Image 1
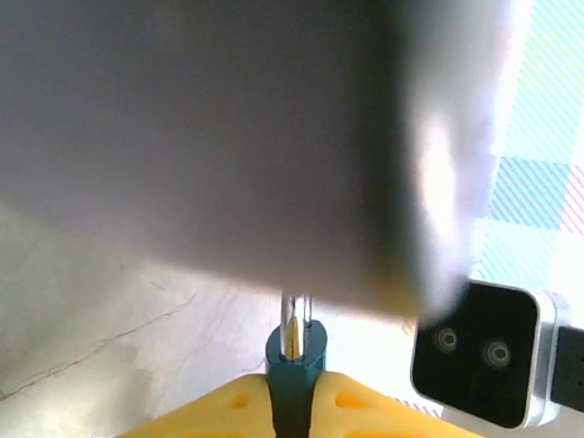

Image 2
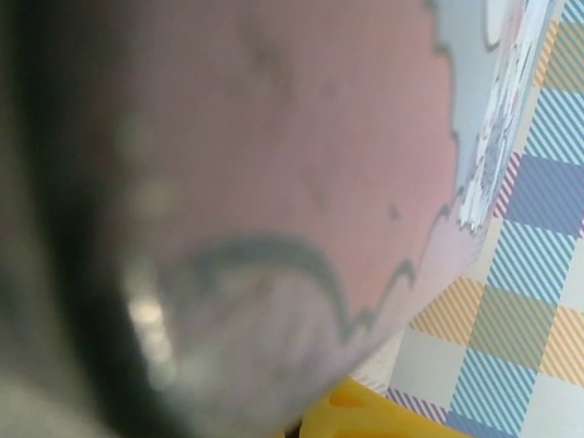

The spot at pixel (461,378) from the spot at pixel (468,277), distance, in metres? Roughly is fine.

0.13m

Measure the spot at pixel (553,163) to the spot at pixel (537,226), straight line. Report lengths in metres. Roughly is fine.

0.08m

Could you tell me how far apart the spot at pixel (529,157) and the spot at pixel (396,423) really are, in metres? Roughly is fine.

0.66m

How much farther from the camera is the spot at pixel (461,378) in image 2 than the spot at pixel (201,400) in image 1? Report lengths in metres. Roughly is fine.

0.58m

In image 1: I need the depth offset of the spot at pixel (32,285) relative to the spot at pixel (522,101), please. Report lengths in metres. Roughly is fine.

-0.57m

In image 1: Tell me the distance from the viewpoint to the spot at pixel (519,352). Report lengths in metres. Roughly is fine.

0.15m

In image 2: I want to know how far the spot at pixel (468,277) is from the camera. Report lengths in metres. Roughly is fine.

0.67m

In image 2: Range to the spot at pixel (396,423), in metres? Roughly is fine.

0.07m

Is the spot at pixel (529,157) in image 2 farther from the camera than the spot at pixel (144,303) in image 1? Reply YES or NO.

YES

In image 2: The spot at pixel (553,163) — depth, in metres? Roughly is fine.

0.64m

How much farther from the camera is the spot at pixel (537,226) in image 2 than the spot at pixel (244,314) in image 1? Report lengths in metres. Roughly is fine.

0.46m

